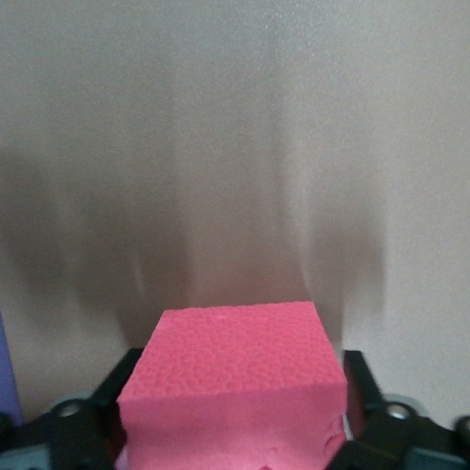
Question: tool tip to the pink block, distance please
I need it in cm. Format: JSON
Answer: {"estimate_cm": 6.0}

